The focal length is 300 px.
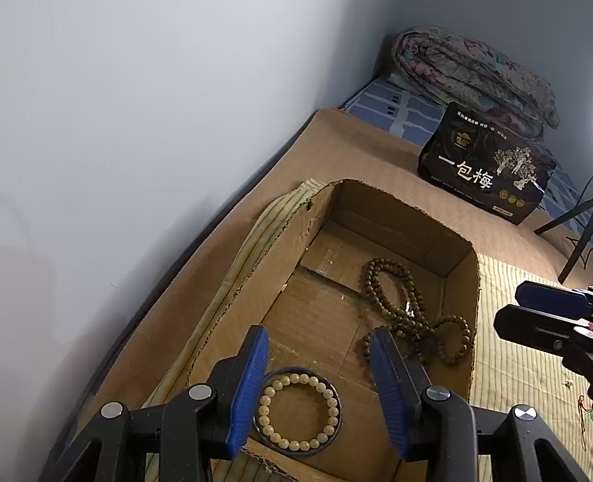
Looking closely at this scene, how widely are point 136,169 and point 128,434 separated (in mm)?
184

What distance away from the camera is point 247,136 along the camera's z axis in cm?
34.3

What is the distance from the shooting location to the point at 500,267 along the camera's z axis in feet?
1.188

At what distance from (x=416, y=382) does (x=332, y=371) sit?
0.161 metres

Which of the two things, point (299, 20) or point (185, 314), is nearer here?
point (185, 314)

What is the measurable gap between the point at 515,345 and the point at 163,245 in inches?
15.66

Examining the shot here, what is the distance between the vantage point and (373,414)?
0.204 m

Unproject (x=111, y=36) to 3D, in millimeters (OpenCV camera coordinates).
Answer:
(-106, -116, 117)

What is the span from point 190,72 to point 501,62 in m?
1.144

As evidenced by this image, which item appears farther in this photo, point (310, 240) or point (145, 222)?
point (310, 240)

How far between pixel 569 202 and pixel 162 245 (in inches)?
44.91

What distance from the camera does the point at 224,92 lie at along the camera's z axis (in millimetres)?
258

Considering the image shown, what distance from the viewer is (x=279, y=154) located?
0.468 metres

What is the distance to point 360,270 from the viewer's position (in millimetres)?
297

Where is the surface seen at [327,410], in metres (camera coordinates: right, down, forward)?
(0.021, 0.127, 0.201)

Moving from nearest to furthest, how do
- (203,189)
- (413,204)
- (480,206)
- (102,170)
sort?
(102,170)
(203,189)
(413,204)
(480,206)

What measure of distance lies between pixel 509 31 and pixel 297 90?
52.41 inches

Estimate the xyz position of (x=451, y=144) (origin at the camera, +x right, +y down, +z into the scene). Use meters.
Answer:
(0.250, -0.162, 0.435)

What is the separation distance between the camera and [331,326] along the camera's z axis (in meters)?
0.255

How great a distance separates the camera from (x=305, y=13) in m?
0.315

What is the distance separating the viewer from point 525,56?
94.0cm

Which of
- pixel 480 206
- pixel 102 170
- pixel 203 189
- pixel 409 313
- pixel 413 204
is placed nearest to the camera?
pixel 102 170

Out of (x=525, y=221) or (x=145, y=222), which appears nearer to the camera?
(x=145, y=222)
